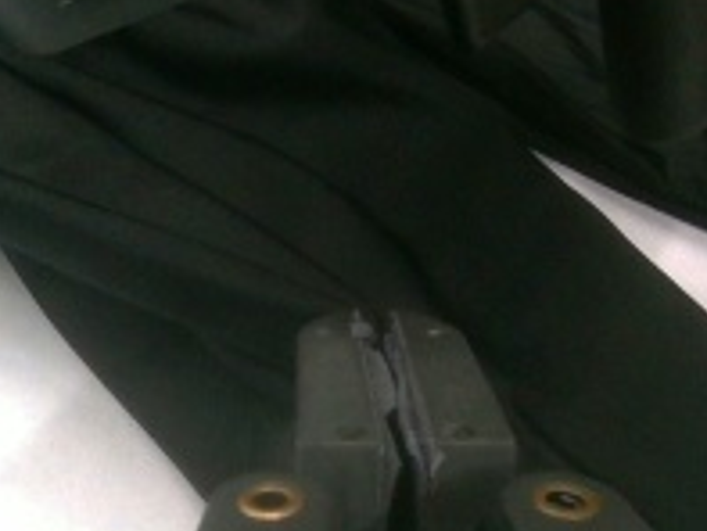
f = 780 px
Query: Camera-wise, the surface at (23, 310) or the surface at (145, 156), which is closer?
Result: The surface at (23, 310).
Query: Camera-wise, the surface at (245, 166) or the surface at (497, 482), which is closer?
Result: The surface at (497, 482).
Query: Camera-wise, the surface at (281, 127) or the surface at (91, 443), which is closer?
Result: The surface at (91, 443).
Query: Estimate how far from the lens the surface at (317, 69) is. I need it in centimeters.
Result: 19.8 centimeters.
